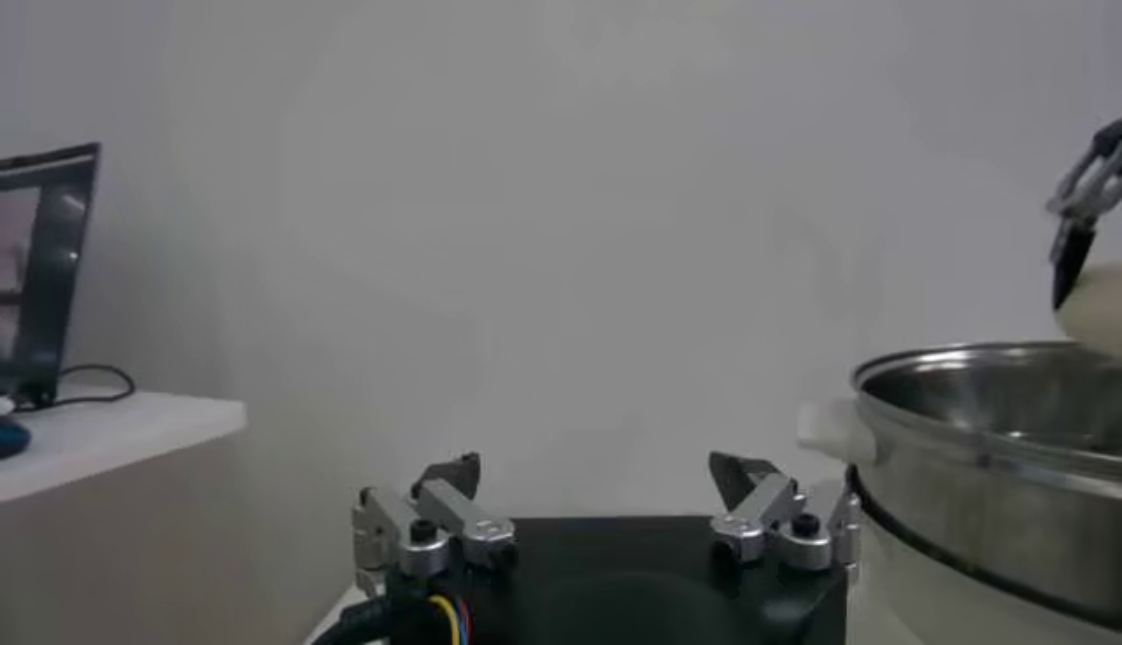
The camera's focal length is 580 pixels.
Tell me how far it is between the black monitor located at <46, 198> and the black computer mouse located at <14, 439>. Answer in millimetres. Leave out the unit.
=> 375
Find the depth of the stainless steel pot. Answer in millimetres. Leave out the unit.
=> 256
